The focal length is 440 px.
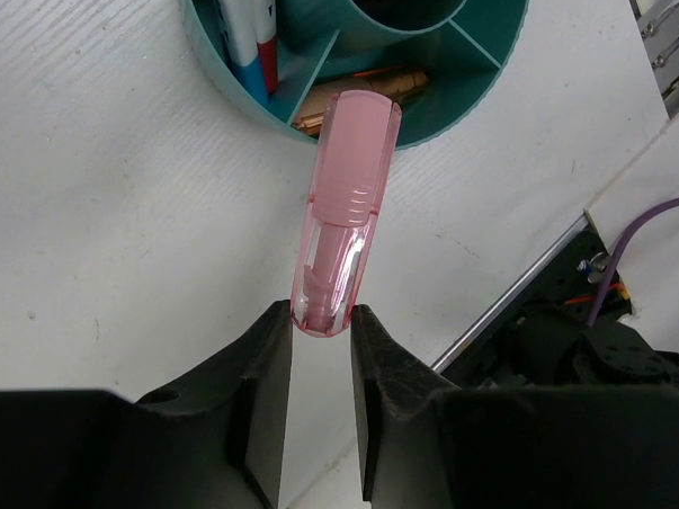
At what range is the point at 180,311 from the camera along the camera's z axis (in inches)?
10.91

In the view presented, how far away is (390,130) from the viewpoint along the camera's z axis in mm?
141

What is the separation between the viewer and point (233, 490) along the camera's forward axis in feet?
0.226

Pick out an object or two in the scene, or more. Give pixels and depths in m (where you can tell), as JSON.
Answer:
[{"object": "round teal cup", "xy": [470, 92], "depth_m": 0.206}, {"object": "pink highlighter", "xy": [364, 90]}, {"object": "translucent pink marker", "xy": [350, 188], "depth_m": 0.137}]

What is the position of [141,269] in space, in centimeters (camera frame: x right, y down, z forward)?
(-11.8, 0.9, 26.1)

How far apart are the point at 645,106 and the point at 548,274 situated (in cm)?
15.6

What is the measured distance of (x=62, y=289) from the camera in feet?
0.820

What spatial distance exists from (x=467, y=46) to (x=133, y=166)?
183mm

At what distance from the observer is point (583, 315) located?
1.292 feet

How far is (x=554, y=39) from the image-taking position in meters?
0.312

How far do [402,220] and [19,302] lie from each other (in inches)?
9.44

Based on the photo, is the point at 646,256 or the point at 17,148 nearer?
the point at 17,148

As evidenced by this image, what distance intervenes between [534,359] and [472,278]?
3.00 inches

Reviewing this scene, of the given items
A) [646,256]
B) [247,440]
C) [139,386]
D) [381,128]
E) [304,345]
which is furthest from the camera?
[646,256]

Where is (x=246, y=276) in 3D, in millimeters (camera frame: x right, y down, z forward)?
(-61, 14, 285)

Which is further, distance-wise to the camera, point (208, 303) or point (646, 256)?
point (646, 256)

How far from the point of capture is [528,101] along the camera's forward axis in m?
0.320

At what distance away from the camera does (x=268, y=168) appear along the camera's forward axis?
0.270m
